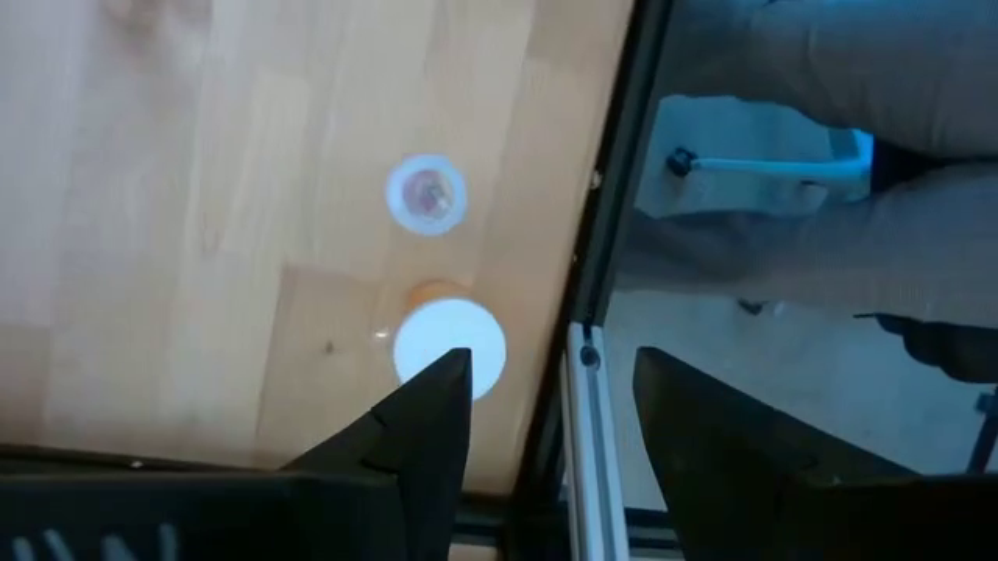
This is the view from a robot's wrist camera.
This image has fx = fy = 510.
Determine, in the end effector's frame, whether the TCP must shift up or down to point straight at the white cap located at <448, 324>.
down
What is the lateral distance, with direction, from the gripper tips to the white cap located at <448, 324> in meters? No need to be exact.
left: 0.03
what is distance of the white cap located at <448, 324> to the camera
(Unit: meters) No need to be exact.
0.20
